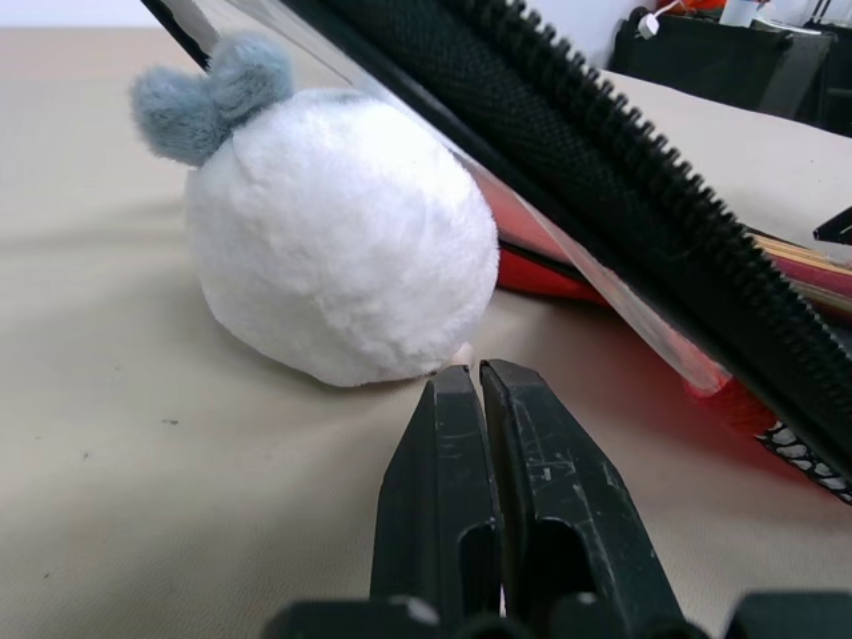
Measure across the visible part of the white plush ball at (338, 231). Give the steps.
Actual span: about 8.8 cm
Opposite edges: (258, 34), (398, 380)
Span in the image = sqrt((398 - 258)^2 + (380 - 34)^2) = 373 px
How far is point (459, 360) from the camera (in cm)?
15.5
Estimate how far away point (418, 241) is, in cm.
11.9
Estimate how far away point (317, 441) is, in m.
0.136
